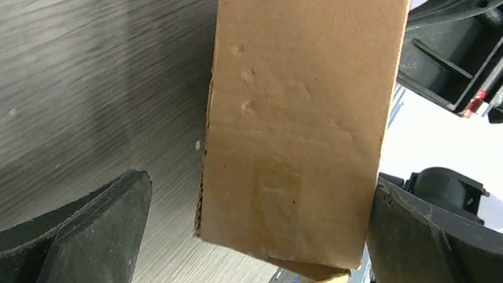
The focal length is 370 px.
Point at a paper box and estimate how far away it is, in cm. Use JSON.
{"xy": [307, 43], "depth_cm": 11.8}
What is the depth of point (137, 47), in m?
0.148
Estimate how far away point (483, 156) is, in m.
0.694
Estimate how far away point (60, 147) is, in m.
0.129
